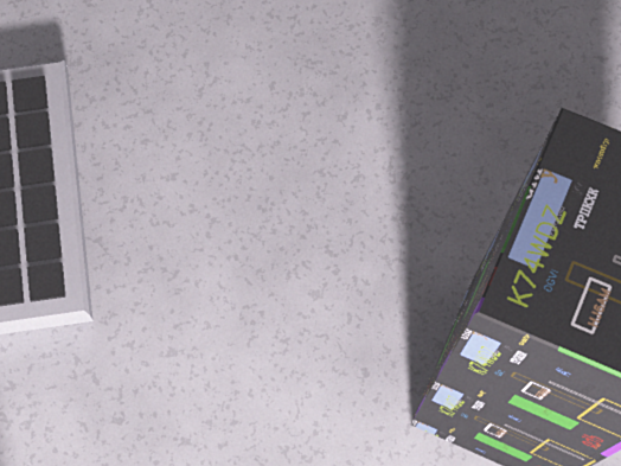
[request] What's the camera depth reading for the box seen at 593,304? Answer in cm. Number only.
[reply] 34.0
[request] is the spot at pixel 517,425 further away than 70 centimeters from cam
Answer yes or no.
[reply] no
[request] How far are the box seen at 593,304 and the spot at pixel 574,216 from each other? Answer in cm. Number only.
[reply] 2.7
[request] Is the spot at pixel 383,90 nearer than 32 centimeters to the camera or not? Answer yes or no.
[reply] no
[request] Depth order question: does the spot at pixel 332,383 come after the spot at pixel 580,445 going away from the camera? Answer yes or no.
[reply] yes
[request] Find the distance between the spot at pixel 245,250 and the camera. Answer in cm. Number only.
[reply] 54.5
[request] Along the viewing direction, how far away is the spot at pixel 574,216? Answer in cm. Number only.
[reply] 34.9
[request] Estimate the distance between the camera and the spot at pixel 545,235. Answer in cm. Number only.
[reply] 34.7
